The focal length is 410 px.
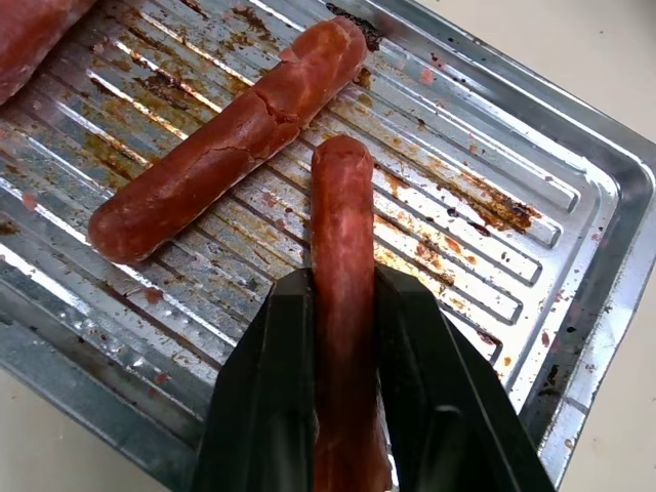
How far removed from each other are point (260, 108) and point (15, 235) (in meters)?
0.07

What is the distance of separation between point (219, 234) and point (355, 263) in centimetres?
4.4

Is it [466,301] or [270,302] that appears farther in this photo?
[466,301]

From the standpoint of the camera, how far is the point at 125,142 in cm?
11.8

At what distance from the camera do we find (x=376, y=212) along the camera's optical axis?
0.12m

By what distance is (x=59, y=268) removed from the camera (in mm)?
106

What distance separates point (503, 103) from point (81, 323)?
0.14m

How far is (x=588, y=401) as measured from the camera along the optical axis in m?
0.11

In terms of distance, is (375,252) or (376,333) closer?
(376,333)

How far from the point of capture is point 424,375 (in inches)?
2.40

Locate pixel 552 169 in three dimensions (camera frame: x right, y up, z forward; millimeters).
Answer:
(77, 25, 134)

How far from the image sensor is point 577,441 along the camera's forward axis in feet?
0.34

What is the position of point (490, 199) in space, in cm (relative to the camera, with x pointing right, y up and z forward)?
(5.4, 1.4, 12.8)

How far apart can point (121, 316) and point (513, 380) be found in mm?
107

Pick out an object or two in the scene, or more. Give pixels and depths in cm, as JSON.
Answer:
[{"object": "glossy red-brown sausage", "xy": [343, 219], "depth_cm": 9.0}]

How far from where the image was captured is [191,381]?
0.10 meters

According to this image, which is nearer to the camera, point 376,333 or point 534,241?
point 376,333

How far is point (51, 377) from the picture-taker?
95mm
